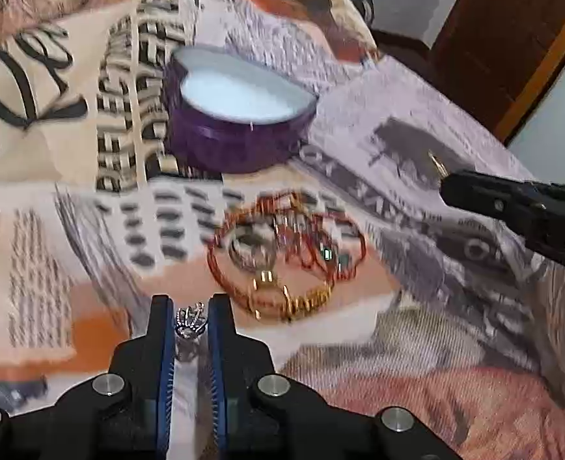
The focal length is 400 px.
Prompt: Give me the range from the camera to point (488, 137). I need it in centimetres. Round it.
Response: About 38 centimetres.

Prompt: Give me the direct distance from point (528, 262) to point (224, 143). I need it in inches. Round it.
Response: ~9 inches

